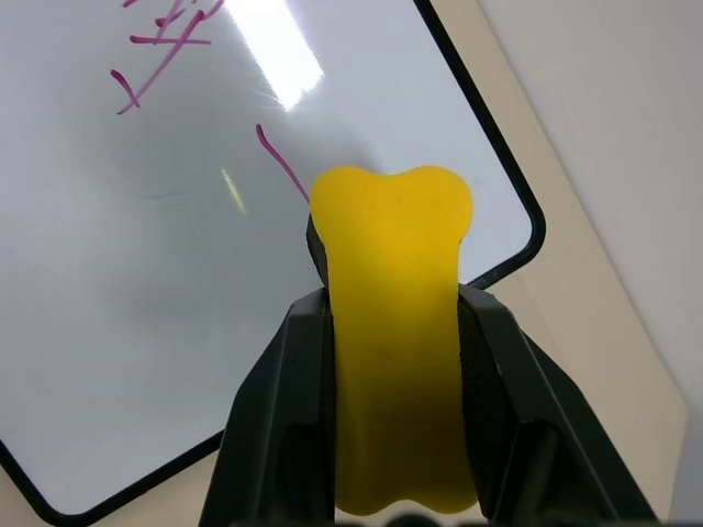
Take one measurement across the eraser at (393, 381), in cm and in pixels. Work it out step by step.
Real span: about 6.1 cm
Opposite edges: (391, 175), (395, 501)
Span in the image = sqrt((395 - 391)^2 + (501 - 175)^2) = 326 px
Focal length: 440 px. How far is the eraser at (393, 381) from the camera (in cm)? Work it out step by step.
Distance = focal length * real span / span in the image = 440 * 6.1 / 326 = 8.2 cm
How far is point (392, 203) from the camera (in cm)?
8.4
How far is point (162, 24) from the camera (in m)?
0.151
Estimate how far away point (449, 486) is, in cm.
7.5
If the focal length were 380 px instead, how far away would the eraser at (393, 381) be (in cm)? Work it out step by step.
Distance = focal length * real span / span in the image = 380 * 6.1 / 326 = 7.1 cm
